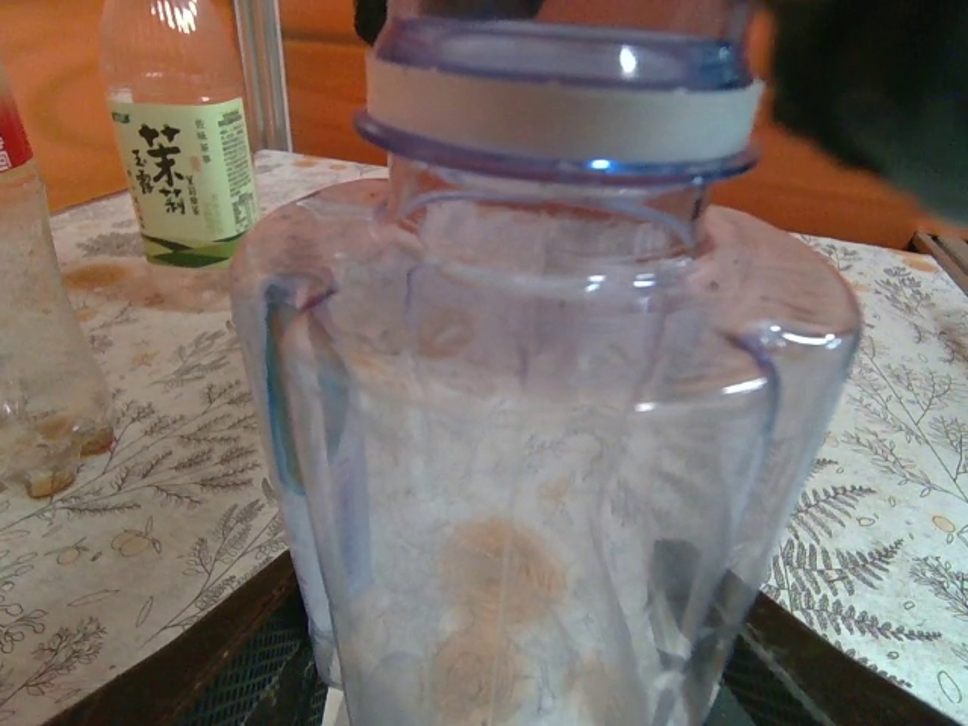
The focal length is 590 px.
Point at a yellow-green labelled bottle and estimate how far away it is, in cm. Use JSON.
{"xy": [183, 145], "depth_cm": 30.1}
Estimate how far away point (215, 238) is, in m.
0.330
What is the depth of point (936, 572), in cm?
22.1
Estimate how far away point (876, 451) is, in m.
0.281
